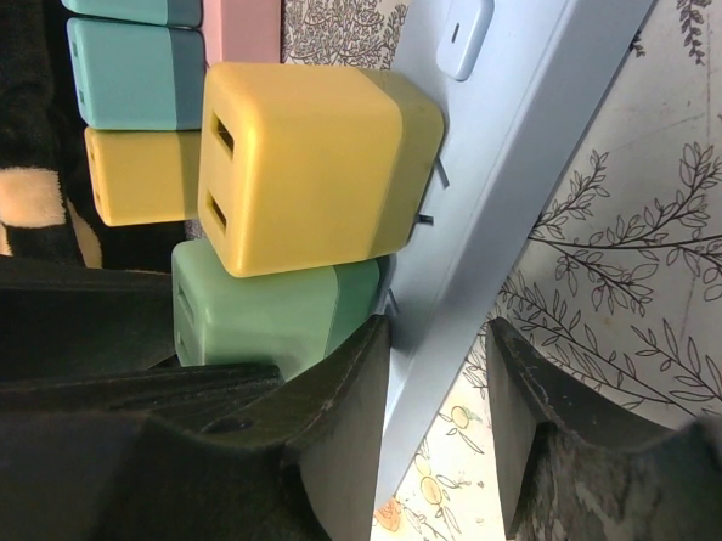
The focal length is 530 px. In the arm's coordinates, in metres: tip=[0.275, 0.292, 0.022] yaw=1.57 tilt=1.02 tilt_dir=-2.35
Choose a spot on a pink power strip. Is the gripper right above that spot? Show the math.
Pink power strip: pixel (241, 28)
Where the gripper would land: (438, 329)
Error right in the picture: about -0.118 m
Error up in the picture: about 0.098 m
Picture right, in the arm's axes = (cos(yaw), sin(yaw)) = (cos(1.57), sin(1.57)) = (0.001, 1.000)
Picture up, in the arm's axes = (-sin(yaw), cos(yaw)) = (-1.000, 0.001)
Move = error right * picture right + error up * picture up = -0.118 * (0.001, 1.000) + 0.098 * (-1.000, 0.001) = (-0.098, -0.118) m
New position = tip + move = (0.275, 0.292) + (-0.098, -0.118) = (0.177, 0.174) m
Length of the move = sqrt((-0.098)^2 + (-0.118)^2) = 0.153 m
Lined up (within 0.02 m)? 0.153 >= 0.02, so no
